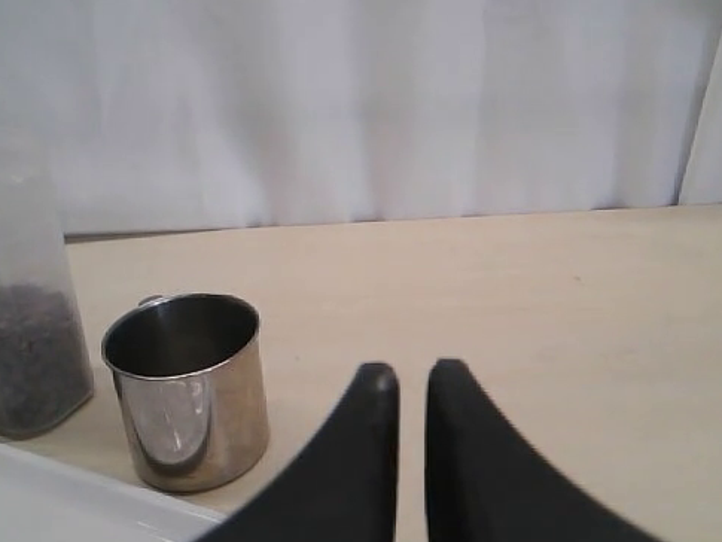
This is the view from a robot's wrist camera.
Q1. Looking at this photo, what's the depth of the point at (386,104)? Measure in cm.
A1. The point at (386,104) lies at roughly 67.1 cm from the camera.

Q2. Can you see whether the point at (560,536) or the point at (477,88) is farther from the camera?
A2. Of the point at (560,536) and the point at (477,88), the one with the larger depth is the point at (477,88).

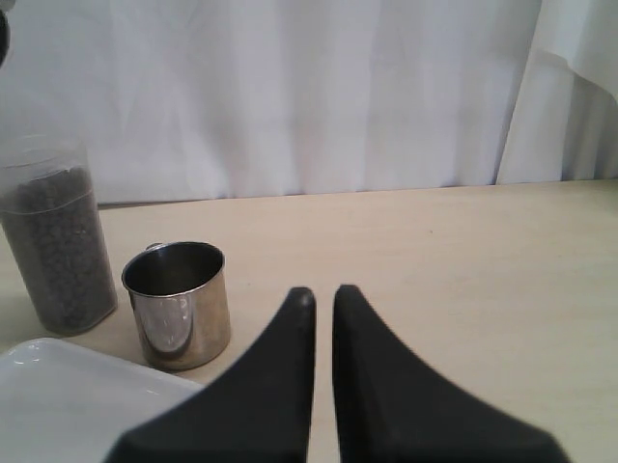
Q3. Looking at this photo, what's the depth of the point at (457,170)? Measure in cm.
A3. The point at (457,170) lies at roughly 73.3 cm from the camera.

Q4. Can you see whether the point at (86,204) or the point at (320,290) is farther from the camera?
A4. Of the point at (86,204) and the point at (320,290), the one with the larger depth is the point at (320,290).

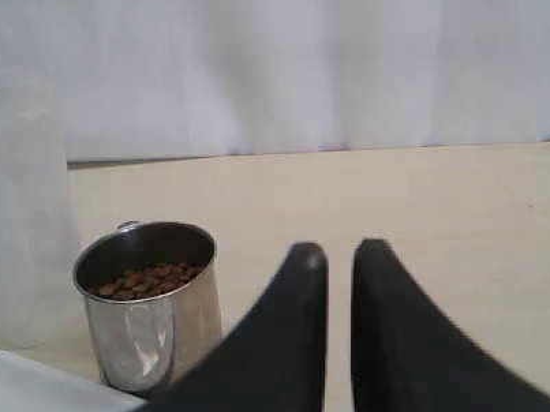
Q5. Looking at this photo, what's the depth of the point at (296,98)? Measure in cm.
A5. The point at (296,98) lies at roughly 70.2 cm from the camera.

Q6. Can you see whether the point at (270,120) or the point at (78,296) is farther from the camera?
A6. Of the point at (270,120) and the point at (78,296), the one with the larger depth is the point at (270,120).

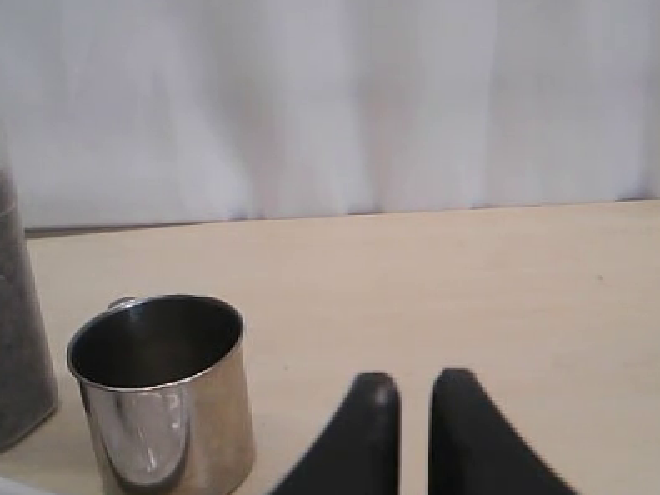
Q7. Looking at this photo, what's the depth of the point at (382,267)? Measure in cm.
A7. The point at (382,267) lies at roughly 63.7 cm from the camera.

Q8. Can you see whether the point at (514,485) or the point at (89,267) is farther from the camera?
A8. Of the point at (514,485) and the point at (89,267), the one with the larger depth is the point at (89,267).

